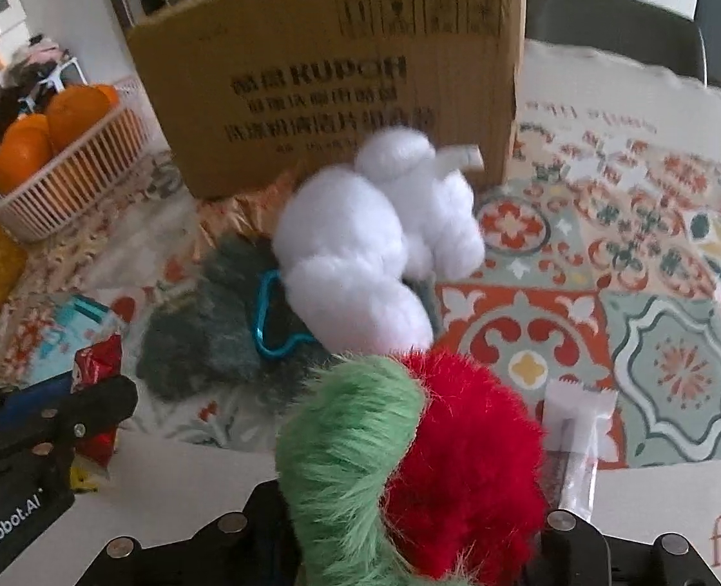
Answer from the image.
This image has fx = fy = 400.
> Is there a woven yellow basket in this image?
no
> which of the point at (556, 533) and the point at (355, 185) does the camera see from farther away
point at (355, 185)
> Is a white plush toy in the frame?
yes
